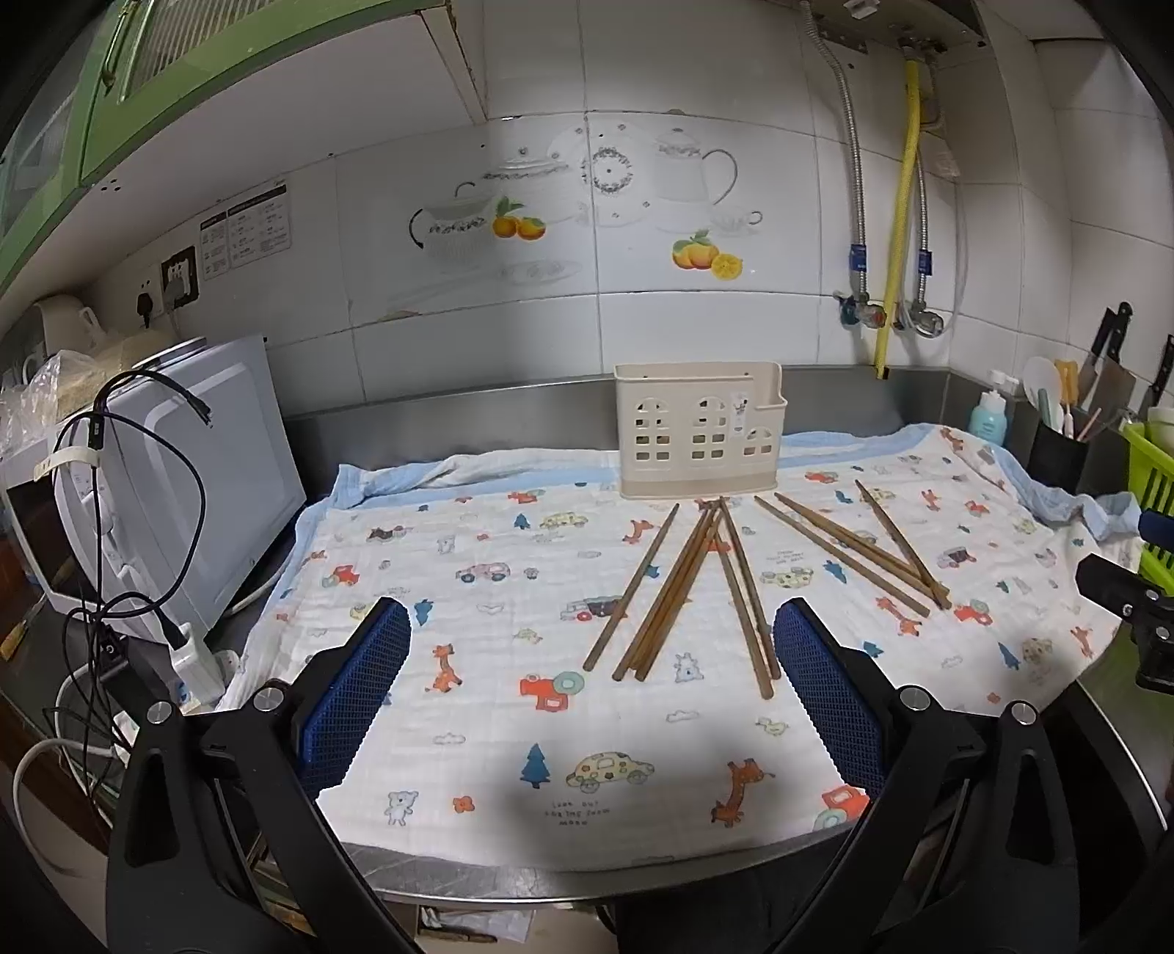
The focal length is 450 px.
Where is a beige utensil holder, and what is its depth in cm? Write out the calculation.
Position in the image: (698, 428)
Edges: (699, 362), (704, 496)
Size in the image = sqrt((704 - 699)**2 + (496 - 362)**2) = 134 px
Actual size ~ 15.5 cm
Distance from the camera = focal length * actual size / size in the image = 450 * 15.5 / 134 = 52.1 cm
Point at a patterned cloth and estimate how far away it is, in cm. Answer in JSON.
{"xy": [499, 753], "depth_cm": 24.3}
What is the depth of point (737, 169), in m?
0.482
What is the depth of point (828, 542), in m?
0.405
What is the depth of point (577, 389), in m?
0.570
